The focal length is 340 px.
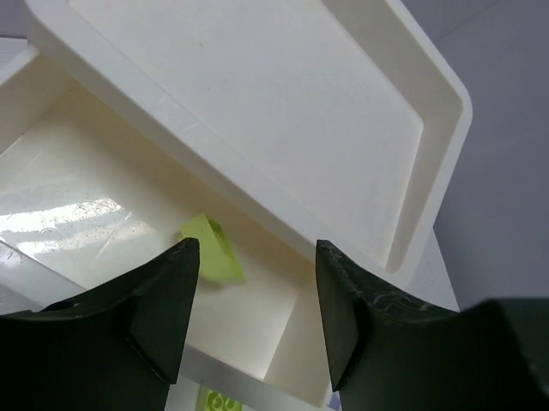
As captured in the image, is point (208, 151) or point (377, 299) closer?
point (377, 299)

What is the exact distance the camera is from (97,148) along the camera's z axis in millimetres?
218

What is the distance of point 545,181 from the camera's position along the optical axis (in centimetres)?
59.1

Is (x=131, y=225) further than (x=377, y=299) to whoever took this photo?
Yes

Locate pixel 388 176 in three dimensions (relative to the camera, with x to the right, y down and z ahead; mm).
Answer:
(92, -25, 258)

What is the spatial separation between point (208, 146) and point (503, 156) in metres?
0.670

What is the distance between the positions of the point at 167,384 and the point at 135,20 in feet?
0.546

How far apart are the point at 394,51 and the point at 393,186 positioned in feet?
0.362

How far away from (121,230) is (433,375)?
8.31 inches

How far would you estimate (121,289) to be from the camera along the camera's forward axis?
0.088 m

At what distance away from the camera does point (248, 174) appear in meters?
0.176

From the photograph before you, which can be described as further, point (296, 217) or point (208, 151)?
point (296, 217)

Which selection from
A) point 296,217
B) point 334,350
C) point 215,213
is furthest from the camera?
point 215,213

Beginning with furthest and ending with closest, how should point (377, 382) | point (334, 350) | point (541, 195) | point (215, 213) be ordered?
point (541, 195)
point (215, 213)
point (334, 350)
point (377, 382)

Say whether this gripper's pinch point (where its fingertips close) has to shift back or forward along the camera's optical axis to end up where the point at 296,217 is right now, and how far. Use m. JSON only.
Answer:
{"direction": "forward", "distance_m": 0.040}

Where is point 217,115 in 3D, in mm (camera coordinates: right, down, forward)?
(-27, -51, 183)

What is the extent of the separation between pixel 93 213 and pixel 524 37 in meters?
0.721

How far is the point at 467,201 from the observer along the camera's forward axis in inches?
27.55

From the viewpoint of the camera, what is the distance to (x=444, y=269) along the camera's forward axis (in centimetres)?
70.3

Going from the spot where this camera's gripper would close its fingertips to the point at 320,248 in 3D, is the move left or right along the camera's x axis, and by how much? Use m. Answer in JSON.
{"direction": "right", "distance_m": 0.026}

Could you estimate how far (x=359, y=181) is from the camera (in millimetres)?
238

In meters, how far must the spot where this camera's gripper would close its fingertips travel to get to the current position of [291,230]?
0.044

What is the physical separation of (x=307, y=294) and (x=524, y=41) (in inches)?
24.30

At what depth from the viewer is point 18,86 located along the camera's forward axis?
6.71 inches

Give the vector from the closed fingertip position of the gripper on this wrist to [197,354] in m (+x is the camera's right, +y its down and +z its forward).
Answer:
(-0.030, 0.056, 0.018)

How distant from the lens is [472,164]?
67.8 centimetres

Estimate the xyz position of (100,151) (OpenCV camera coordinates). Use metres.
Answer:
(-0.109, -0.038, 0.219)
